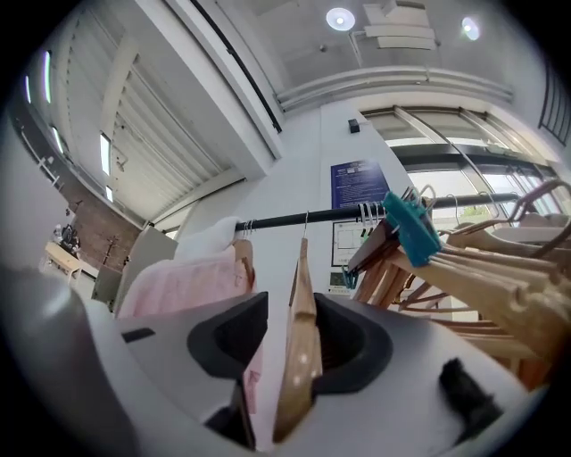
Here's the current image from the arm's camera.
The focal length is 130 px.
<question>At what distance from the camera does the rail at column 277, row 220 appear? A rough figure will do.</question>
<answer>It's roughly 33 centimetres from the lens.</answer>
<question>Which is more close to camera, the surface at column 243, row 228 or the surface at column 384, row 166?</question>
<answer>The surface at column 243, row 228.</answer>
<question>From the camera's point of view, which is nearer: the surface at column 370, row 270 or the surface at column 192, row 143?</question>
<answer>Looks like the surface at column 370, row 270.</answer>
